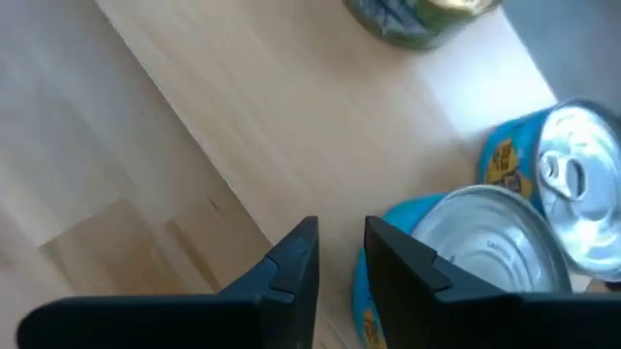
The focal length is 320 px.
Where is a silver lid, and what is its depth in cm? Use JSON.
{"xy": [578, 154], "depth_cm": 14.6}
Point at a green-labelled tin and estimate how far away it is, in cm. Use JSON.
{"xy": [414, 23], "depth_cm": 14.0}
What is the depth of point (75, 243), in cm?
13.6
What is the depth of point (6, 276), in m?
0.126
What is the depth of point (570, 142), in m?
0.146
